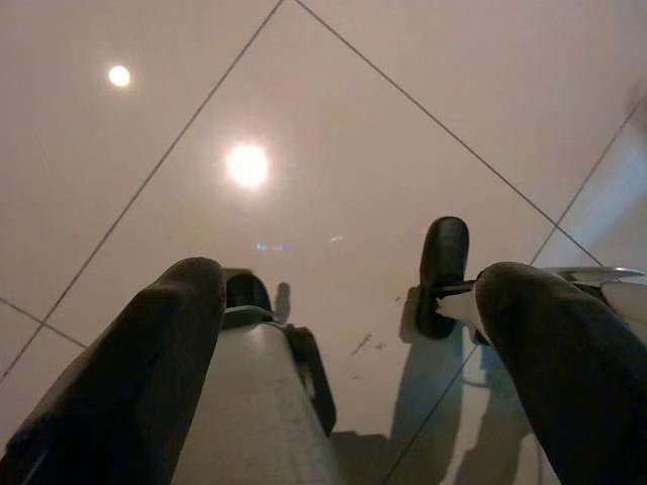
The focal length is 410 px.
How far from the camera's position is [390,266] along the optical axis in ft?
2.023

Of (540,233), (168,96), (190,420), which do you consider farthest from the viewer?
(540,233)

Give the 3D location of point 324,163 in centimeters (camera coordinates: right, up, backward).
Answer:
(-0.3, 11.3, -59.5)

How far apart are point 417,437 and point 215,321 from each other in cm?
65.3

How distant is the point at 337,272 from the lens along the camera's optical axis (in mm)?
605

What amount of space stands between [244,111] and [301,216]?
16.6 cm

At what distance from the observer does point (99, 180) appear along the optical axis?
537mm

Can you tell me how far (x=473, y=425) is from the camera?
2.262ft

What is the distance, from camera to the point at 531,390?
8.3 cm

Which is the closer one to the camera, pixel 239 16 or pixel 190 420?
pixel 190 420

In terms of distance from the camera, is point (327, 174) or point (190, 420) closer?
point (190, 420)

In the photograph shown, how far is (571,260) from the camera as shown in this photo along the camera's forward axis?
69.5cm

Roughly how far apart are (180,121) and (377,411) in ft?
1.677

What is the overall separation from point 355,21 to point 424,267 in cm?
37.0

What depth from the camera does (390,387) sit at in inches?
24.97

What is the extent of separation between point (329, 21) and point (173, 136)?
0.887 feet

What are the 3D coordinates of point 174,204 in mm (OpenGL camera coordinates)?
(-208, 51, -564)

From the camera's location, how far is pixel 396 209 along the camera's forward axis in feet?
2.017

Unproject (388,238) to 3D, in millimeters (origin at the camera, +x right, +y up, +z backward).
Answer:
(93, 4, -613)

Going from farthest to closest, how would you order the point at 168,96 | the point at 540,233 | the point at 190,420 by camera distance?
the point at 540,233 → the point at 168,96 → the point at 190,420

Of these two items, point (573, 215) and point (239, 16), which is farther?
point (573, 215)

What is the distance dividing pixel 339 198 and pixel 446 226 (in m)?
0.167

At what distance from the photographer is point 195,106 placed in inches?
21.86
